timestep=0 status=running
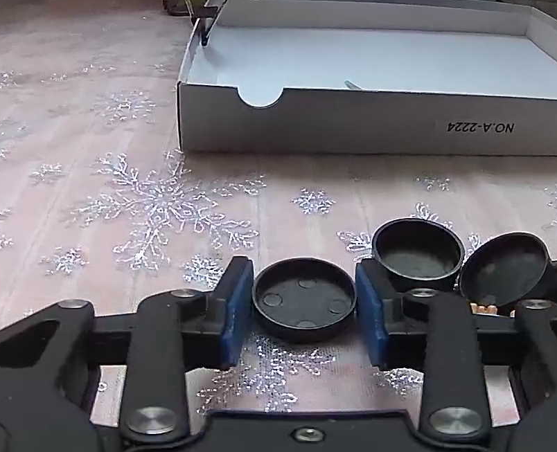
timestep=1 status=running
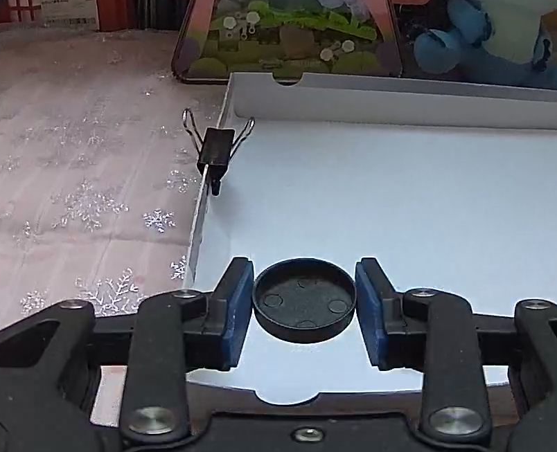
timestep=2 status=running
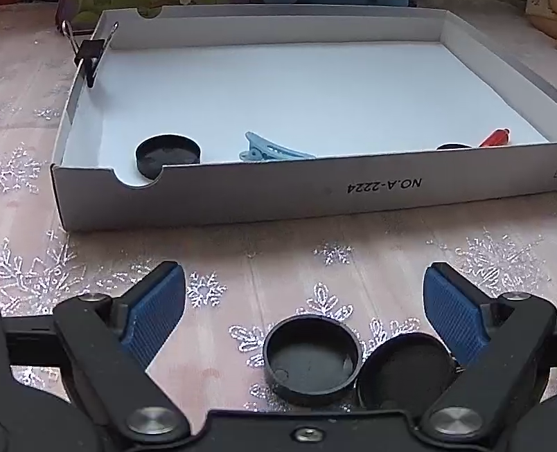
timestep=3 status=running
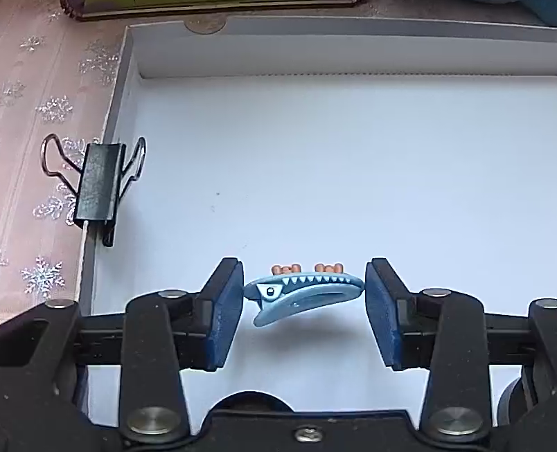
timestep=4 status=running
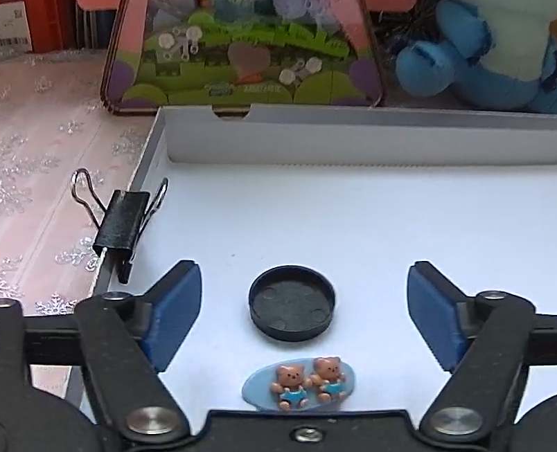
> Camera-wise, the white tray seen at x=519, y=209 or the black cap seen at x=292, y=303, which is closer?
The black cap is closest.
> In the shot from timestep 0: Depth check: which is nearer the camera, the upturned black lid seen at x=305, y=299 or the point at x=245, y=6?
I'd say the upturned black lid seen at x=305, y=299.
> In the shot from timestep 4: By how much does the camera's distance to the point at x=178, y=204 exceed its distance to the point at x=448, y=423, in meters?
Close to 0.185 meters.
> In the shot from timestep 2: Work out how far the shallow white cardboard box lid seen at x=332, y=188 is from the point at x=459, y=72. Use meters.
It comes to 0.221 meters.
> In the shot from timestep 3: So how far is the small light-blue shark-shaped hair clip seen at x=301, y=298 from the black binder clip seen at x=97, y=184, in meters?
Just about 0.081 meters.
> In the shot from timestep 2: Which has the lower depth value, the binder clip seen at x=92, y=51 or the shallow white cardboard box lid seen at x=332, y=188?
Pretty sure it's the shallow white cardboard box lid.
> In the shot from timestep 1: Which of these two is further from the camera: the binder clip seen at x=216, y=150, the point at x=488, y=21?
That would be the point at x=488, y=21.
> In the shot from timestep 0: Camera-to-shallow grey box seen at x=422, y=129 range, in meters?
It's about 0.238 meters away.
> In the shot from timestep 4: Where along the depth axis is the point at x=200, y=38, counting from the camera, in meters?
The camera is 0.299 meters from the point at x=200, y=38.
